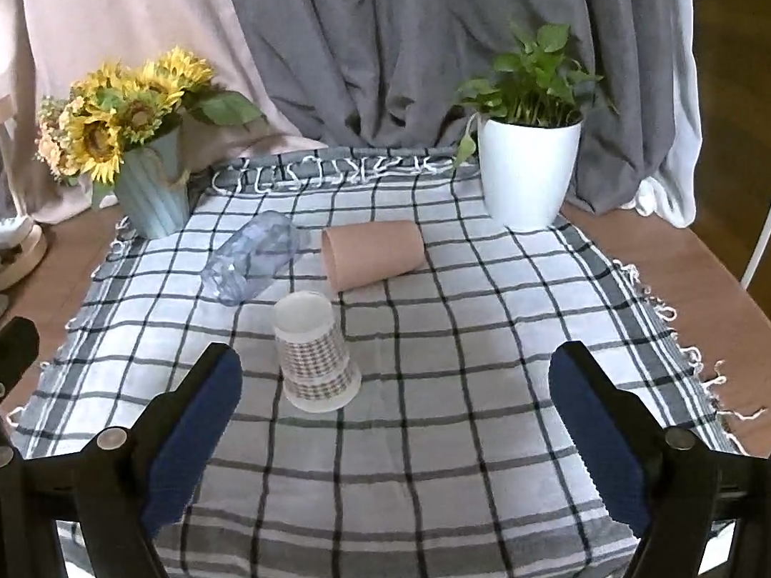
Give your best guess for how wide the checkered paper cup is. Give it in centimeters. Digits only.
5.7

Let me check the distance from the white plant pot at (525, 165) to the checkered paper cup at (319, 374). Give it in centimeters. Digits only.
35.9

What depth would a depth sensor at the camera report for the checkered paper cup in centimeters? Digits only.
35.4

